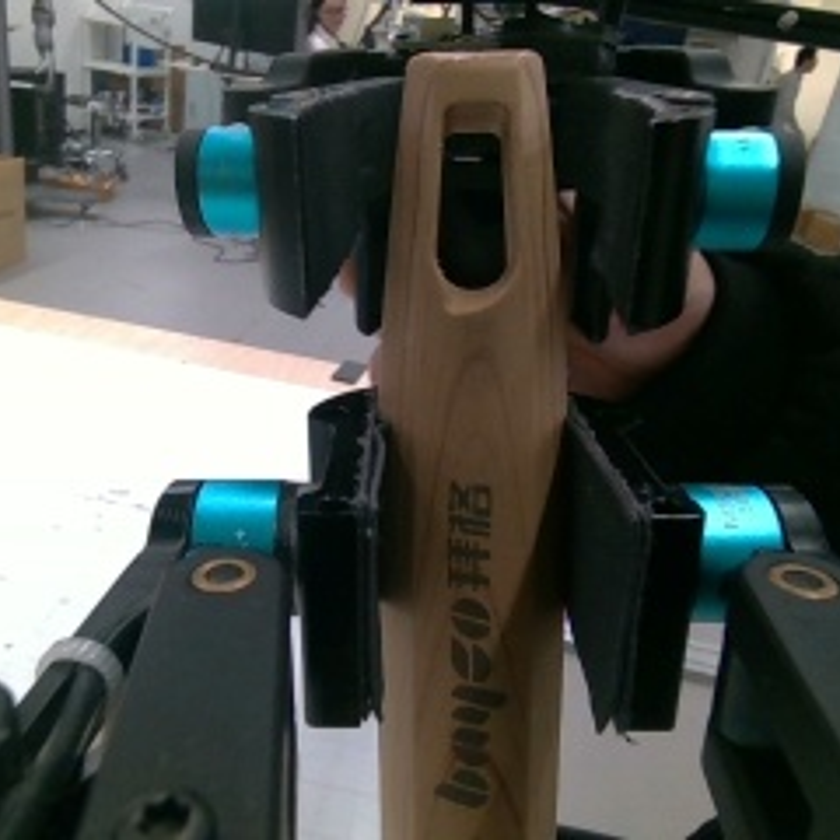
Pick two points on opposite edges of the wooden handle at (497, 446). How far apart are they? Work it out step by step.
Real size ≈ 1.8 cm
Edges: (393, 446), (558, 446)
Apparent size = 558 − 393 = 165 px
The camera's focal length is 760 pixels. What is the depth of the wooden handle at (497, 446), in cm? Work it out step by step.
Distance from the camera = focal length × real size / apparent size = 760 × 1.8 / 165 = 8.3 cm
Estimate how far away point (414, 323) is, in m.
0.081
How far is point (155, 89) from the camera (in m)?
4.354
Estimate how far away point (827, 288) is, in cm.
23.5
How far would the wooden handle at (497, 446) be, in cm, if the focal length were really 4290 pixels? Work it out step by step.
Distance from the camera = focal length × real size / apparent size = 4290 × 1.8 / 165 = 46.8 cm
